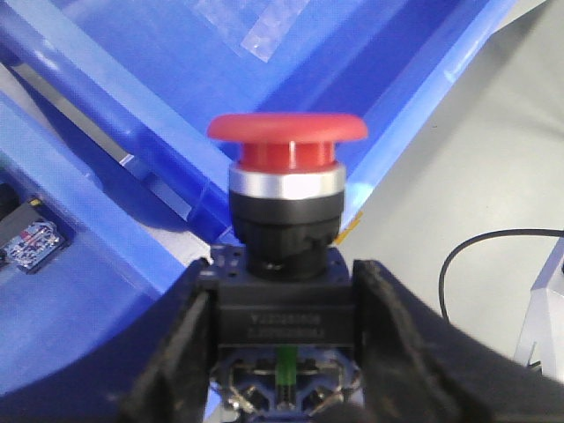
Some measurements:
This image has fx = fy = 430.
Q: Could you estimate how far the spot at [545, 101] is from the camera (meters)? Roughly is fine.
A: 1.45 m.
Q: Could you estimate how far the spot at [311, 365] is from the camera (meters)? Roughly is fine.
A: 0.11 m.
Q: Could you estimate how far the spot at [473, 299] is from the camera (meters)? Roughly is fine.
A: 1.20 m.
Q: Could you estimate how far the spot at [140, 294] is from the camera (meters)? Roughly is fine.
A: 0.33 m.
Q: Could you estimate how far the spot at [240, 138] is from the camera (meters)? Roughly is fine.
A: 0.10 m.
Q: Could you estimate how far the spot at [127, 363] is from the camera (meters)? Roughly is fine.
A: 0.07 m.
